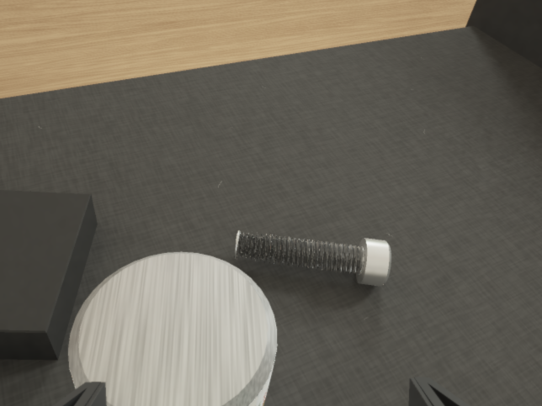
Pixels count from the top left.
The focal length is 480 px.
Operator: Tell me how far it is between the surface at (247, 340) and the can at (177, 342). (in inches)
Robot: 1.0
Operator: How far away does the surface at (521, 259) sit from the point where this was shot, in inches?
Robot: 14.3
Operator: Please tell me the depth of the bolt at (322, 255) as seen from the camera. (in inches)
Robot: 12.5
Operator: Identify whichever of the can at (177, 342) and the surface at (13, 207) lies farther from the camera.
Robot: surface at (13, 207)
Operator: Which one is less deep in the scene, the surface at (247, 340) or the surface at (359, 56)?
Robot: surface at (247, 340)
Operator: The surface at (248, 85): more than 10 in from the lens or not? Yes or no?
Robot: Yes
